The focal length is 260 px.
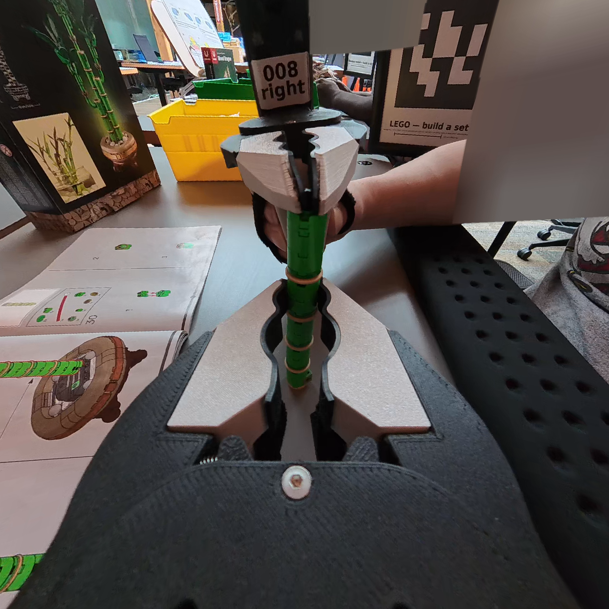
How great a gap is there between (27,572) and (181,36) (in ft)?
4.83

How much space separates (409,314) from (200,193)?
398 millimetres

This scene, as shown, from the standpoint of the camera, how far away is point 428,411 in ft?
0.22

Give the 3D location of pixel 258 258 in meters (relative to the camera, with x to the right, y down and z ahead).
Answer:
(-0.056, -0.056, 0.308)

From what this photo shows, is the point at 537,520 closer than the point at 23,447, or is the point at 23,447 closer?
the point at 537,520

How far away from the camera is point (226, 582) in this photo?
3.9cm

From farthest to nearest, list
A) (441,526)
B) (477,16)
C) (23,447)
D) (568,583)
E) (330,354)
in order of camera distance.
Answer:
(477,16)
(23,447)
(568,583)
(330,354)
(441,526)

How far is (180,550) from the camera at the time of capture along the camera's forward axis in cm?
4.2

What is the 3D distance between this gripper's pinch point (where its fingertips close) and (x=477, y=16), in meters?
0.60

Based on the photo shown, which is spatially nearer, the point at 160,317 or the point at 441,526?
the point at 441,526

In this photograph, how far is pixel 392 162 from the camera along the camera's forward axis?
612 millimetres

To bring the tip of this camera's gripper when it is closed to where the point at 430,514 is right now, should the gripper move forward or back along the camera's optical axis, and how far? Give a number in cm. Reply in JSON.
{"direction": "back", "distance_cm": 10.7}

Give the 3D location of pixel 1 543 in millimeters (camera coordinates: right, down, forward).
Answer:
(-146, 116, 123)

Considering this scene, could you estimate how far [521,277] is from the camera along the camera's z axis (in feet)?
1.60

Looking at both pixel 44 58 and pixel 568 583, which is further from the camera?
pixel 44 58

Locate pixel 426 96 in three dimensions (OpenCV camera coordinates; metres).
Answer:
(0.245, -0.418, 0.514)

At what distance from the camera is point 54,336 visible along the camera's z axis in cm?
20.3

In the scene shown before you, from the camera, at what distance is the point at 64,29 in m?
0.29

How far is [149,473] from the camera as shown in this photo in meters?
0.06

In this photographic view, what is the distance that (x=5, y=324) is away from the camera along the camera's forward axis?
8.44 inches

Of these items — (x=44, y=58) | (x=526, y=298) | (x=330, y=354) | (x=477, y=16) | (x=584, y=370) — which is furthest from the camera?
(x=477, y=16)

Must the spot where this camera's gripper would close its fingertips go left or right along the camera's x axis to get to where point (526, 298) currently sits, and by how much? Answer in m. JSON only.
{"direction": "right", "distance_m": 0.205}

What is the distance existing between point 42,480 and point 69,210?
323 millimetres

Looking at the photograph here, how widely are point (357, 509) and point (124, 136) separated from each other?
0.52 meters

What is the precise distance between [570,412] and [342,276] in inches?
7.93

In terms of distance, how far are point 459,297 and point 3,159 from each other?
0.50m

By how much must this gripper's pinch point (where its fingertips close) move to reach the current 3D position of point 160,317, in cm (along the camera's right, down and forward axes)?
(-12.8, 2.6, 7.6)
